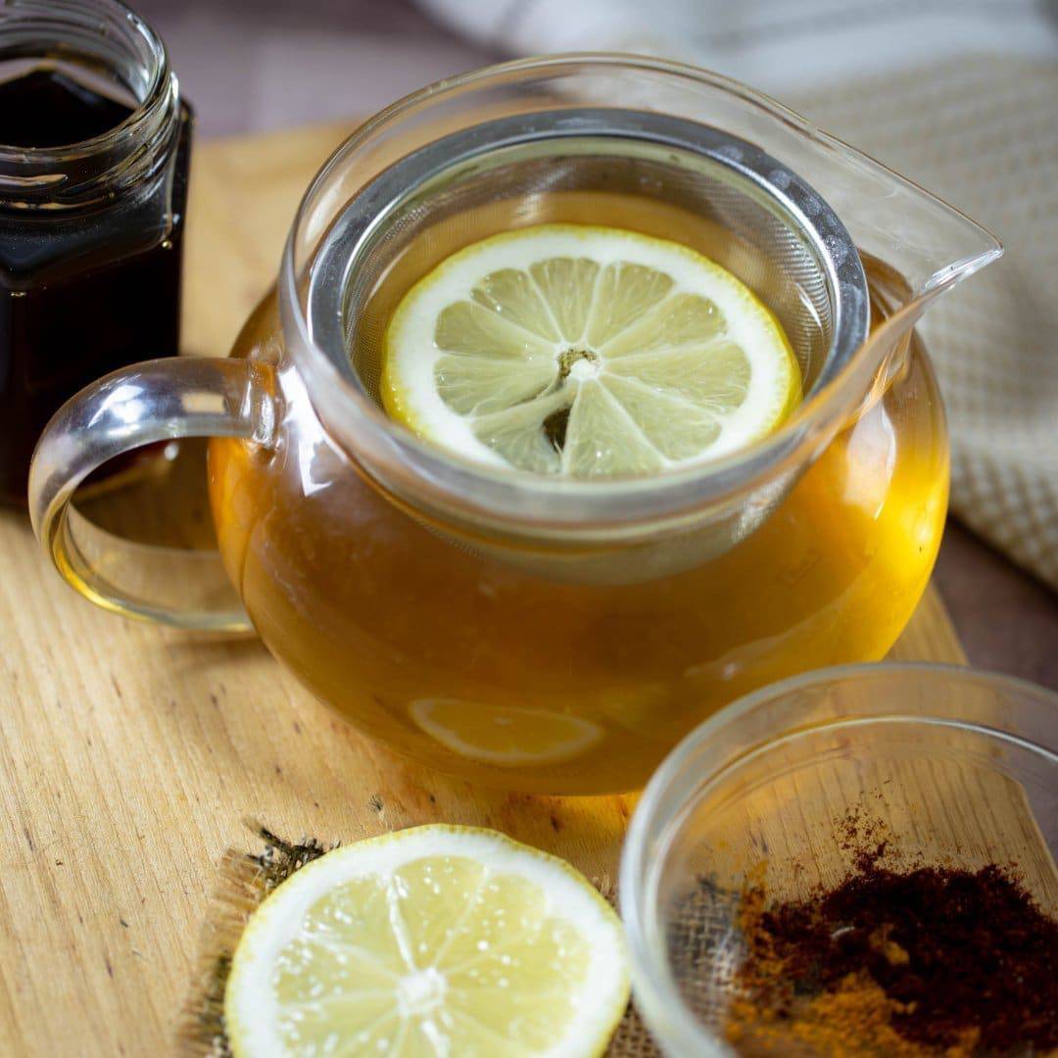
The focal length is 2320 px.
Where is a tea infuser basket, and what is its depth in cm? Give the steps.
Location: (629, 167)
Edges: (336, 221), (865, 298)
Apparent span = √((865 - 336)² + (298 - 221)²) = 535 px
Actual span ≈ 8.1 cm
Distance = focal length · actual span / apparent span = 2320 · 8.1 / 535 = 35.1 cm
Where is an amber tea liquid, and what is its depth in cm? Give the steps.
Location: (554, 637)
Edges: (242, 595), (936, 547)
Apparent span = √((936 - 242)² + (595 - 547)²) = 696 px
Actual span ≈ 9.9 cm
Distance = focal length · actual span / apparent span = 2320 · 9.9 / 696 = 33.0 cm
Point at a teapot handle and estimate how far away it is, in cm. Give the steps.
Location: (120, 433)
Edges: (118, 610), (174, 357)
Apparent span = √((174 - 118)² + (610 - 357)²) = 259 px
Actual span ≈ 3.8 cm
Distance = focal length · actual span / apparent span = 2320 · 3.8 / 259 = 34.0 cm
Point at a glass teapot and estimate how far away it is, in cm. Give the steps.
Location: (518, 552)
Edges: (81, 589), (1000, 248)
Apparent span = √((1000 - 81)² + (589 - 248)²) = 980 px
Actual span ≈ 14.1 cm
Distance = focal length · actual span / apparent span = 2320 · 14.1 / 980 = 33.4 cm
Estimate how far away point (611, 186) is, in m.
0.362
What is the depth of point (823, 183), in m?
0.352
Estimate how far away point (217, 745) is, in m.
0.367
